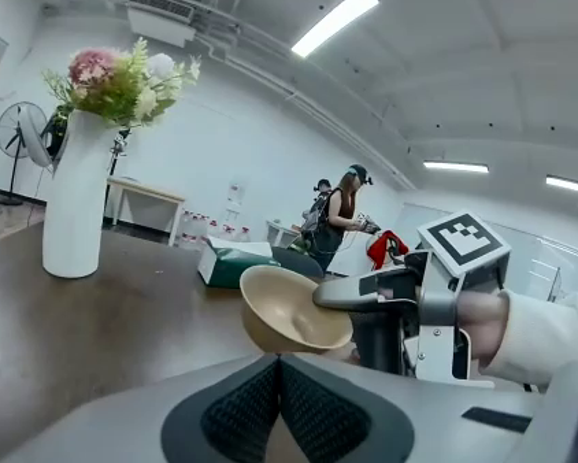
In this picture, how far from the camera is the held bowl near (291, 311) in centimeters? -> 23.0 cm
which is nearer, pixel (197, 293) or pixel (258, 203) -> pixel (197, 293)
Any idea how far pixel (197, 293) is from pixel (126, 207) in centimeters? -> 309.4 cm
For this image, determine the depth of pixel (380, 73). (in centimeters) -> 284.6 cm
